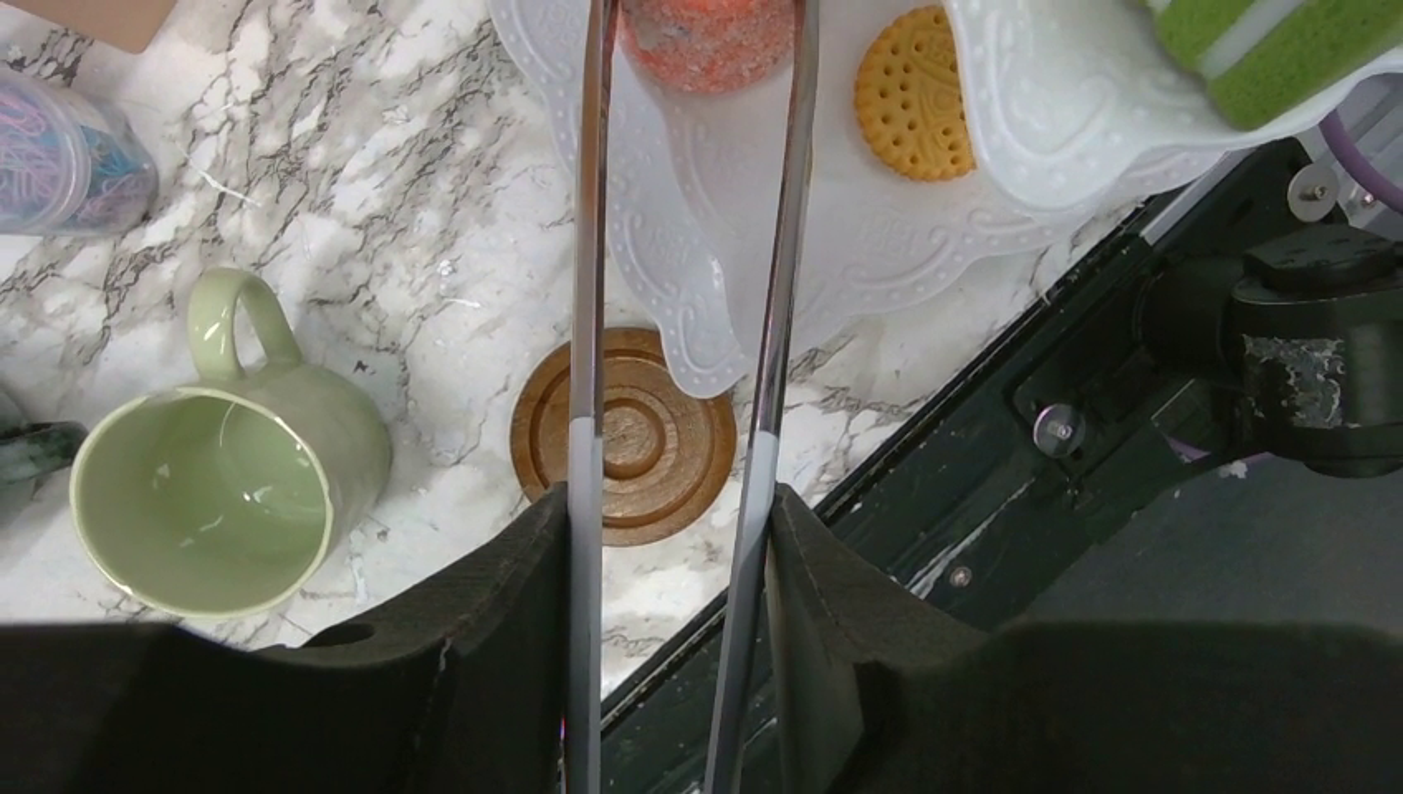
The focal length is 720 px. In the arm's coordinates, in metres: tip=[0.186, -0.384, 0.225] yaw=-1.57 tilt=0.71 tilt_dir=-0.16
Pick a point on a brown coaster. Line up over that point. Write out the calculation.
Brown coaster: pixel (669, 430)
Spot straight below the gripper: (632, 372)
Error right in the image ≈ 0.017 m
Error up in the image ≈ -0.030 m
Image right, in the arm's axes = (cos(yaw), sin(yaw)) = (cos(-1.57), sin(-1.57)) = (0.001, -1.000)
Image up, in the arm's axes = (-sin(yaw), cos(yaw)) = (1.000, 0.001)
Move = error right × image right + error up × image up = 0.017 × (0.001, -1.000) + (-0.030) × (1.000, 0.001) = (-0.030, -0.017) m
New position = tip + move = (0.186, -0.384) + (-0.030, -0.017) = (0.156, -0.401) m
Distance to move = √((-0.030)² + (-0.017)²) = 0.034 m
Lined up before moving (within 0.02 m)? 0.034 ≥ 0.02, so no
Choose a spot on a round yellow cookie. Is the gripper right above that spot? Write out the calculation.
Round yellow cookie: pixel (909, 103)
Spot straight below the gripper: (632, 372)
Error right in the image ≈ 0.074 m
Error up in the image ≈ 0.093 m
Image right, in the arm's axes = (cos(yaw), sin(yaw)) = (cos(-1.57), sin(-1.57)) = (0.001, -1.000)
Image up, in the arm's axes = (-sin(yaw), cos(yaw)) = (1.000, 0.001)
Move = error right × image right + error up × image up = 0.074 × (0.001, -1.000) + 0.093 × (1.000, 0.001) = (0.093, -0.074) m
New position = tip + move = (0.186, -0.384) + (0.093, -0.074) = (0.279, -0.458) m
Distance to move = √(0.093² + (-0.074)²) = 0.119 m
Lined up (within 0.02 m)? 0.119 ≥ 0.02, so no
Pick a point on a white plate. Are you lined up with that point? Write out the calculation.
White plate: pixel (1089, 114)
Spot straight below the gripper: (632, 372)
Error right in the image ≈ 0.045 m
Error up in the image ≈ 0.064 m
Image right, in the arm's axes = (cos(yaw), sin(yaw)) = (cos(-1.57), sin(-1.57)) = (0.001, -1.000)
Image up, in the arm's axes = (-sin(yaw), cos(yaw)) = (1.000, 0.001)
Move = error right × image right + error up × image up = 0.045 × (0.001, -1.000) + 0.064 × (1.000, 0.001) = (0.064, -0.045) m
New position = tip + move = (0.186, -0.384) + (0.064, -0.045) = (0.250, -0.429) m
Distance to move = √(0.064² + (-0.045)²) = 0.078 m
Lined up (within 0.02 m)? 0.078 ≥ 0.02, so no
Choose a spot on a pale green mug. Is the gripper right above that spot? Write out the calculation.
Pale green mug: pixel (230, 470)
Spot straight below the gripper: (632, 372)
Error right in the image ≈ -0.182 m
Error up in the image ≈ -0.041 m
Image right, in the arm's axes = (cos(yaw), sin(yaw)) = (cos(-1.57), sin(-1.57)) = (0.001, -1.000)
Image up, in the arm's axes = (-sin(yaw), cos(yaw)) = (1.000, 0.001)
Move = error right × image right + error up × image up = -0.182 × (0.001, -1.000) + (-0.041) × (1.000, 0.001) = (-0.041, 0.182) m
New position = tip + move = (0.186, -0.384) + (-0.041, 0.182) = (0.145, -0.202) m
Distance to move = √((-0.041)² + 0.182²) = 0.187 m
Lined up (within 0.02 m)? 0.187 ≥ 0.02, so no
